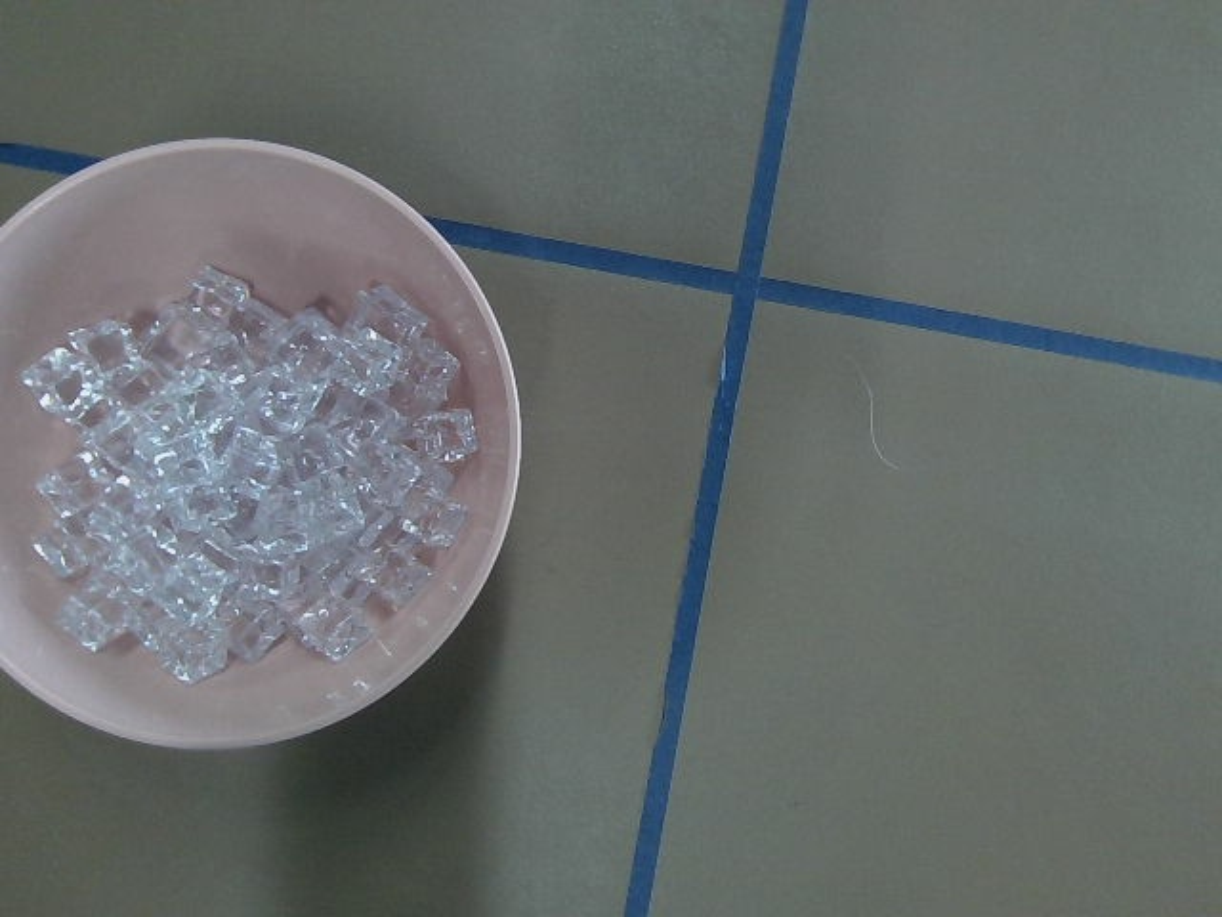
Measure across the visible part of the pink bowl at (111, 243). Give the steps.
Actual size ≈ 19.8 cm
Edge pixels: (259, 144), (259, 742)
Apparent size = 742 − 144 = 598 px
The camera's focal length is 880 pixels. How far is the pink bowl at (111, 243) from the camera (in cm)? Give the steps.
Depth = focal length × actual size / apparent size = 880 × 19.8 / 598 = 29.1 cm
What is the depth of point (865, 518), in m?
0.391
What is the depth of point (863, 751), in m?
0.387
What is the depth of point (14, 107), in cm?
39.0
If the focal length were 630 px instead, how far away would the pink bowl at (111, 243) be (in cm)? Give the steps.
Depth = focal length × actual size / apparent size = 630 × 19.8 / 598 = 20.9 cm
